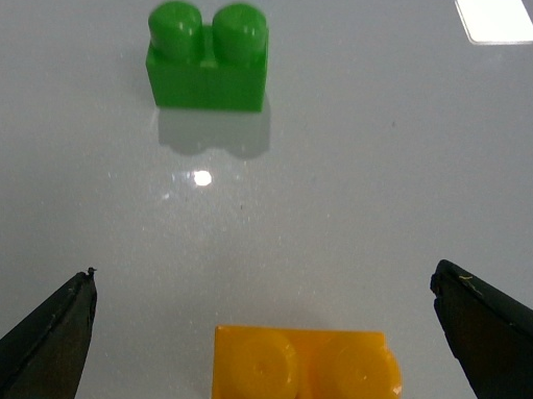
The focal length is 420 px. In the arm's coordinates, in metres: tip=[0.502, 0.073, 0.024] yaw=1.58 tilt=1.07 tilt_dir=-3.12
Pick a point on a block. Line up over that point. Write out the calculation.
Block: pixel (273, 374)
Spot straight below the gripper: (232, 343)
Offset right in the picture ≈ 0.011 m
Offset up in the picture ≈ -0.019 m
Picture right, in the arm's axes = (cos(yaw), sin(yaw)) = (cos(1.58), sin(1.58)) = (-0.009, 1.000)
Picture up, in the arm's axes = (-sin(yaw), cos(yaw)) = (-1.000, -0.009)
Move = offset right * picture right + offset up * picture up = 0.011 * (-0.009, 1.000) + (-0.019) * (-1.000, -0.009) = (0.019, 0.011) m
Target = tip + move = (0.502, 0.073) + (0.019, 0.011) = (0.521, 0.084) m
Length of the move = sqrt(0.019^2 + 0.011^2) = 0.022 m
Already lined up (within 0.02 m)? 0.022 >= 0.02, so no
